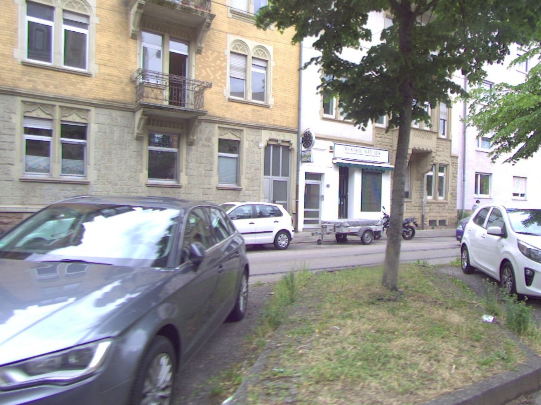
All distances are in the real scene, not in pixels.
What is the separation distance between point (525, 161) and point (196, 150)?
25.1m

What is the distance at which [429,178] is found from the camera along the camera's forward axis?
2355cm

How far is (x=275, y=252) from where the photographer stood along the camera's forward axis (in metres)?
11.4

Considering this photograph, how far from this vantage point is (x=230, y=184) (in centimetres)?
1636

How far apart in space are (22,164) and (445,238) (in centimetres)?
1567

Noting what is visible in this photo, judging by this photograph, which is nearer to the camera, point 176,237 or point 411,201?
point 176,237

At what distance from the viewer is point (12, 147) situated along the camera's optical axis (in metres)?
12.5

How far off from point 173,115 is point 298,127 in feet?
18.8

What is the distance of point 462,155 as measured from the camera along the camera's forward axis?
2464 cm

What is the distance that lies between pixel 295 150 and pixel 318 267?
32.9 ft

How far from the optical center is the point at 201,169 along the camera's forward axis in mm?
15764

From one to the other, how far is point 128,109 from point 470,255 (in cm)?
1170

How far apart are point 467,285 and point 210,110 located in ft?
38.4

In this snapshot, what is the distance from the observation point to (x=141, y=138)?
47.7 feet

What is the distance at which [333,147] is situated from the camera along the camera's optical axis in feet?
63.1

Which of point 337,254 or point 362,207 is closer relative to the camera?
point 337,254

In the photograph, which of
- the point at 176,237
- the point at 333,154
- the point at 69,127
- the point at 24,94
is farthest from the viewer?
the point at 333,154

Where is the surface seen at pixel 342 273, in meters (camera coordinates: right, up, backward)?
(1.25, -1.18, -7.01)

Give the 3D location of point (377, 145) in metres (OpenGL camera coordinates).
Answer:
(5.59, 2.85, -20.88)

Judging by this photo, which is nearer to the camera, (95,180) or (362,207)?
(95,180)

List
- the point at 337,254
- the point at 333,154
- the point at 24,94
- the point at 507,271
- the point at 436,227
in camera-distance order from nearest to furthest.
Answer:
the point at 507,271 < the point at 337,254 < the point at 24,94 < the point at 333,154 < the point at 436,227

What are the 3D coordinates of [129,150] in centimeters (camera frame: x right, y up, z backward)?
(-490, 177, -1433)

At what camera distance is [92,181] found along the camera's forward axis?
540 inches
